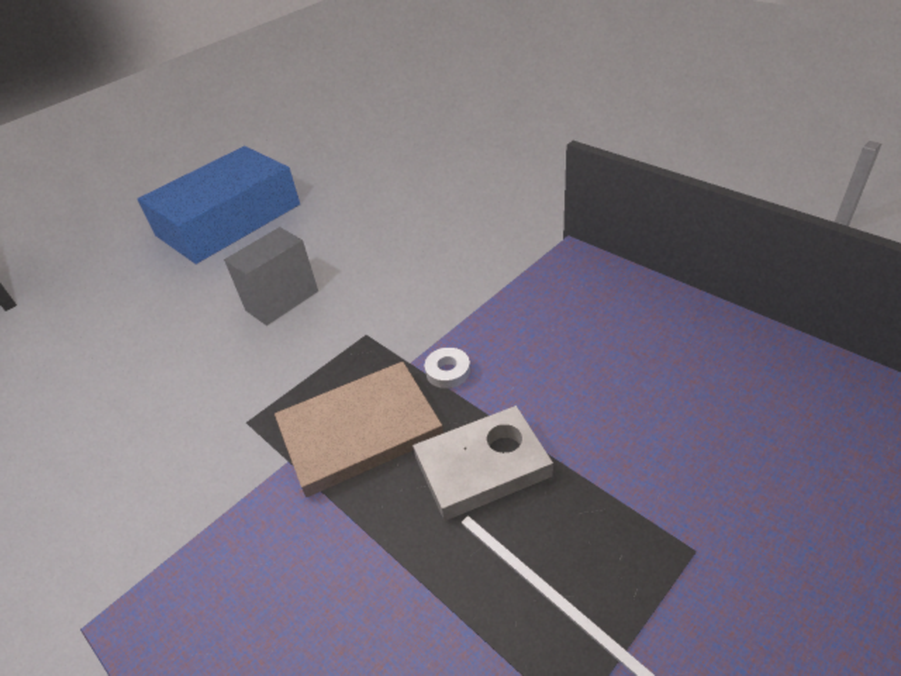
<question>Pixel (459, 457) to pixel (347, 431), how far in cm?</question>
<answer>17.3 centimeters.</answer>
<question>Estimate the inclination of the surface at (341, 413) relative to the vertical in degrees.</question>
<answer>90°.</answer>
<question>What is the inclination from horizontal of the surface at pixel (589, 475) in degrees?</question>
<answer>5°.</answer>
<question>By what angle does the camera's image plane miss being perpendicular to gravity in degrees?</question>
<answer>46°.</answer>
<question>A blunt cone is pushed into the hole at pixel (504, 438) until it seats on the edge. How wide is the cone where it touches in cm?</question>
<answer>4.9 centimeters.</answer>
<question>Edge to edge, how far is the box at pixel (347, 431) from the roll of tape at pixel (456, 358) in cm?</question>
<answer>2.6 centimeters.</answer>
